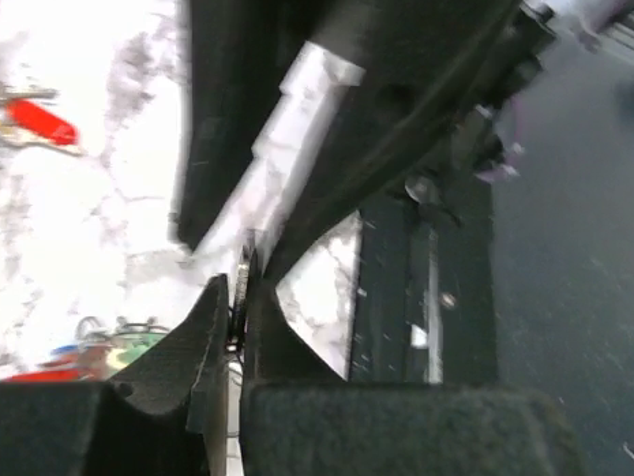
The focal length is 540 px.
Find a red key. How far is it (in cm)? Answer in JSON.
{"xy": [25, 112], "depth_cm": 35.7}
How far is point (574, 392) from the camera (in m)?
0.42
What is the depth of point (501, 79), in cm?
39.6
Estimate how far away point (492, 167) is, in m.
0.51
